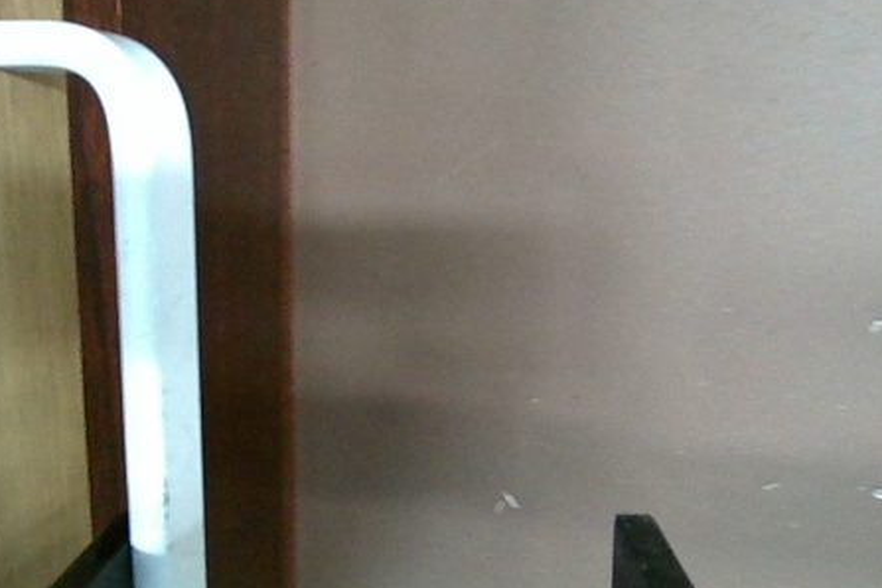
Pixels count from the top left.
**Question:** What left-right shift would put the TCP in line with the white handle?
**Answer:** left 3.7 cm

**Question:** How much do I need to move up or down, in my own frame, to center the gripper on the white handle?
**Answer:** up 8.4 cm

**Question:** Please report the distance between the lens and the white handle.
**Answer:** approximately 12.6 cm

